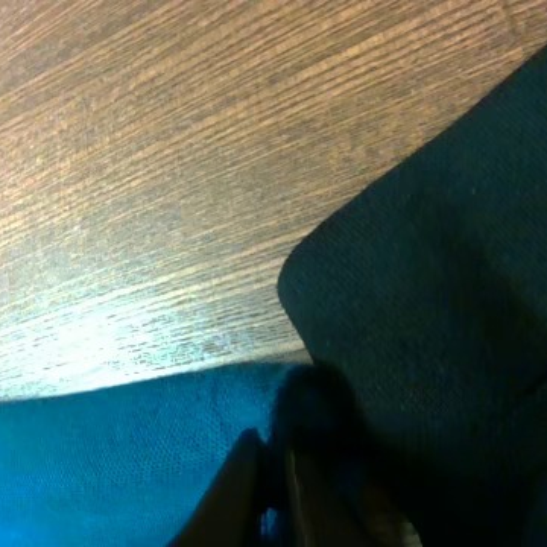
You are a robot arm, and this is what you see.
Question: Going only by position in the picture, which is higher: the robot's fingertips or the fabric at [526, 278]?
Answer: In the picture, the fabric at [526, 278] appears higher than the robot's fingertips.

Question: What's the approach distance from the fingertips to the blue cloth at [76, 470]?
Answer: The approach-axis offset between the TCP and the blue cloth is 4.2cm.

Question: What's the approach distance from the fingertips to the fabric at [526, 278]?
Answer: The approach-axis offset between the TCP and the fabric at [526, 278] is 1.7cm.

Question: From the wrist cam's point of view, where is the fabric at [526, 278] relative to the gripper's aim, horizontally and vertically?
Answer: In its own frame, the gripper should go toward the fabric at [526, 278] by 5.1cm to the right and 2.9cm up.

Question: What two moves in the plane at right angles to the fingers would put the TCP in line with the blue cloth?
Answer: The gripper is lined up with the blue cloth once it moves 6.2cm to the left and 5.0cm down.

